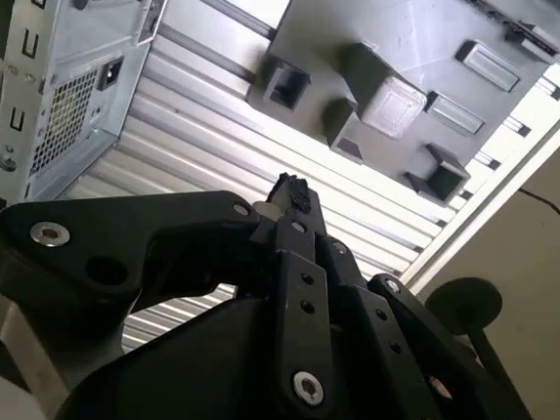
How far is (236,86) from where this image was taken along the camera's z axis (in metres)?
0.341

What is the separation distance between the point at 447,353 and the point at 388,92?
0.146m

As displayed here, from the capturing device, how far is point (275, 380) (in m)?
0.061

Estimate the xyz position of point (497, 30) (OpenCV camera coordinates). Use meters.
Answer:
(0.176, -0.145, 0.309)

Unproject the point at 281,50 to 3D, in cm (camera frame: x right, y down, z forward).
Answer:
(0.2, -13.3, 32.1)

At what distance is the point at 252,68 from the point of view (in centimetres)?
33.4

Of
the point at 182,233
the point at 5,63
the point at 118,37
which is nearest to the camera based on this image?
the point at 182,233

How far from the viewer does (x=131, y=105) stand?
0.350 meters

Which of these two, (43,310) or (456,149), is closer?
(43,310)

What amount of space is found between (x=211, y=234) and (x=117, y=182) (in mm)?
329

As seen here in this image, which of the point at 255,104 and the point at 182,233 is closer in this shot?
the point at 182,233

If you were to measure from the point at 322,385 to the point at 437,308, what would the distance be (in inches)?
64.70

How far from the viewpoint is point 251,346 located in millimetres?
75

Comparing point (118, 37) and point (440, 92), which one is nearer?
point (118, 37)

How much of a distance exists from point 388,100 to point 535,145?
0.257m

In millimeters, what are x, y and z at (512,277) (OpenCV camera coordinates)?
(937, 273, 1535)

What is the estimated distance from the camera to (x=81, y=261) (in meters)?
0.067

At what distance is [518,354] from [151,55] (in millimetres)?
2079

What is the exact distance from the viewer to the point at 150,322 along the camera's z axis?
1.597 feet

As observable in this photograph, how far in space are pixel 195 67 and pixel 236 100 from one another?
0.142 ft

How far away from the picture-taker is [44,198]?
251 mm

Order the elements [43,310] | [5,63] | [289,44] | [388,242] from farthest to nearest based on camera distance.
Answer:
[388,242], [289,44], [5,63], [43,310]

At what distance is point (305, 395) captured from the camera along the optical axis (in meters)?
0.060
